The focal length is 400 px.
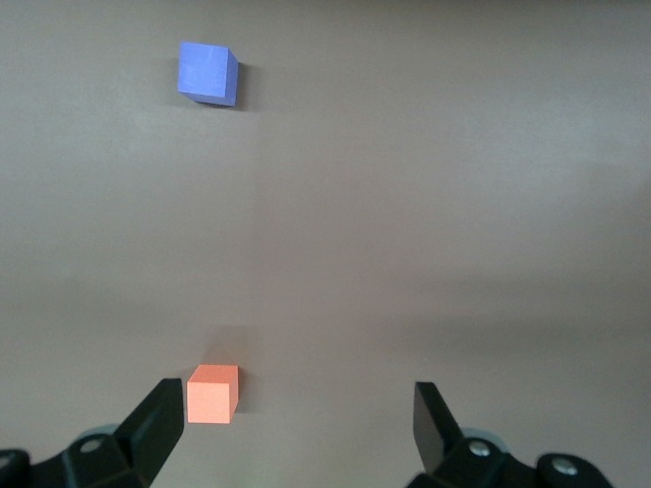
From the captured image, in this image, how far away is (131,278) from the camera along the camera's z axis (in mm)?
588

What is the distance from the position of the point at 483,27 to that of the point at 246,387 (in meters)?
0.63

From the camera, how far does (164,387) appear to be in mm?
137

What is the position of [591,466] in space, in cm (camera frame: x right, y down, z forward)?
(6.5, 5.4, 9.6)

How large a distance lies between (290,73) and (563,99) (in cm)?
38.7

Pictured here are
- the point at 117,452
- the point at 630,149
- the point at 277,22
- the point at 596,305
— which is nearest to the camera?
the point at 117,452

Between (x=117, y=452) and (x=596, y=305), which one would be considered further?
(x=596, y=305)

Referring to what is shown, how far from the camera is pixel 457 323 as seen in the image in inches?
23.95

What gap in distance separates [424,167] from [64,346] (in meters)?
0.61

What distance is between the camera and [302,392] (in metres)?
0.62

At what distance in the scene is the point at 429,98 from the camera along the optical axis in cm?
55.1

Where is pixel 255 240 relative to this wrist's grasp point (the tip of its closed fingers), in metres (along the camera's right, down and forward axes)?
(-0.096, -0.067, 0.418)

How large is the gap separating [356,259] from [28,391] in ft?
1.83

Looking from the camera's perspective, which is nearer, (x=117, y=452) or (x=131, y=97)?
(x=117, y=452)

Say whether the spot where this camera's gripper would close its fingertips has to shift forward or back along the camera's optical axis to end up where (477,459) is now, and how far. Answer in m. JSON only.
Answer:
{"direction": "back", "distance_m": 0.064}

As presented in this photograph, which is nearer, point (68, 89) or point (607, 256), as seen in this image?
point (68, 89)

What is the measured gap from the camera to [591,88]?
55.2cm

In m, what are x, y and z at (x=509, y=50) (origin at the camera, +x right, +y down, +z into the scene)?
(0.252, -0.272, 0.542)

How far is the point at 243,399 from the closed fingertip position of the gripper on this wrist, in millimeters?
512

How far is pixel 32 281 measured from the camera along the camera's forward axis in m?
0.59

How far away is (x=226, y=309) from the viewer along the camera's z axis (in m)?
0.60

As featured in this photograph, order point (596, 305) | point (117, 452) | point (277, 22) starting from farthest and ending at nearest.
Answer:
point (596, 305) > point (277, 22) > point (117, 452)

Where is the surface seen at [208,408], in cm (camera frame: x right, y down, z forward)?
(-17.2, 23.4, 56.2)

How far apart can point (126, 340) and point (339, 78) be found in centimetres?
50.3

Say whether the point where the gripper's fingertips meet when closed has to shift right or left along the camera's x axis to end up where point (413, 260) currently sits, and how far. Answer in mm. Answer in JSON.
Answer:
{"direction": "right", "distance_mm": 139}

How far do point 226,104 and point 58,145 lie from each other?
0.824 feet

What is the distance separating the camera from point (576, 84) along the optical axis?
0.55m
